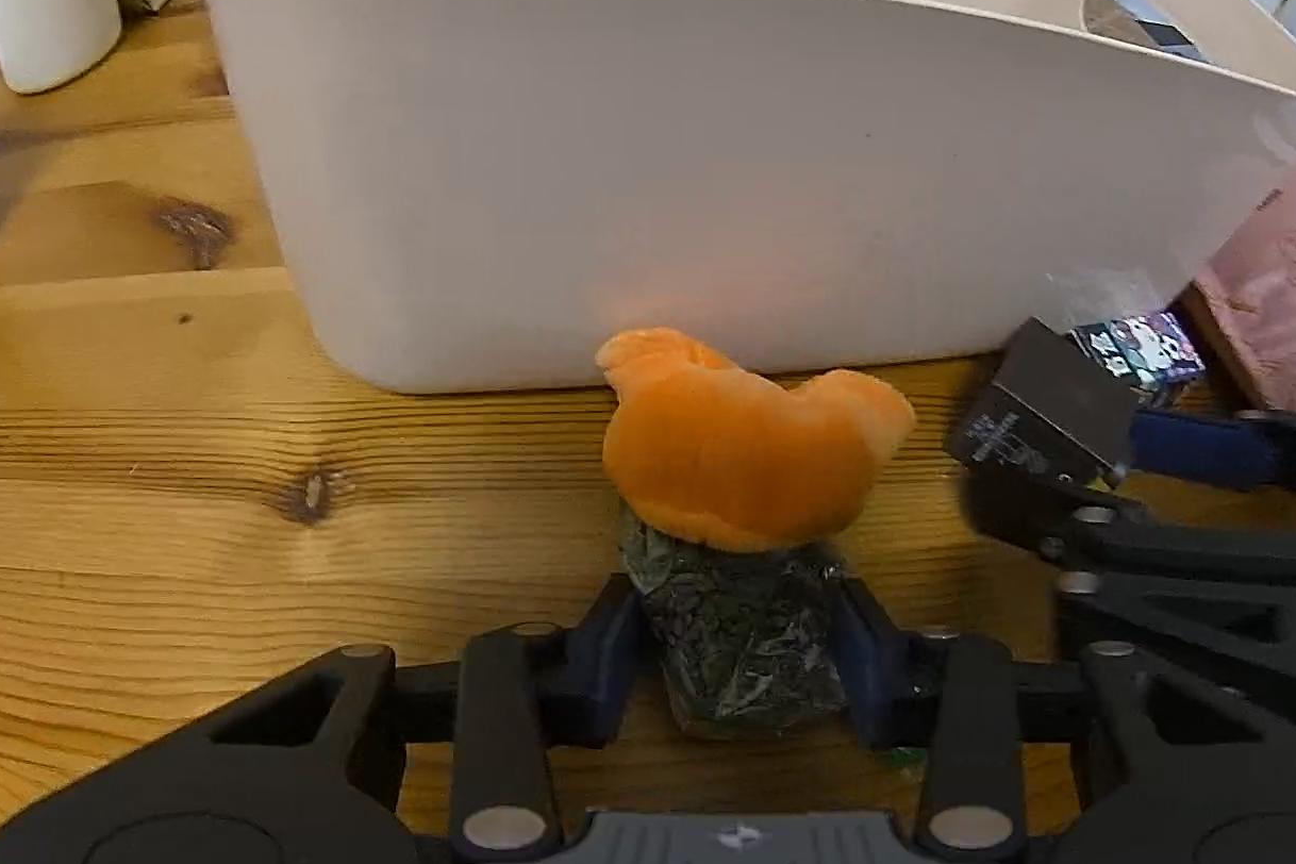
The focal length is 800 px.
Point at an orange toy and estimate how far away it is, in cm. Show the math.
Pixel: (724, 458)
Opposite edges: (612, 419), (873, 480)
Size in pixels = √((873 - 612)² + (480 - 419)²) = 268 px
True size ≈ 4.8 cm
Depth = focal length × true size / size in pixels = 800 × 4.8 / 268 = 14.3 cm
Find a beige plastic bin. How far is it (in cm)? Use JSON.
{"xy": [747, 64], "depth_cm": 11.6}
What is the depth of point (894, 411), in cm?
14.6
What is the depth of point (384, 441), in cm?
18.1
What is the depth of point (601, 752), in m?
0.152
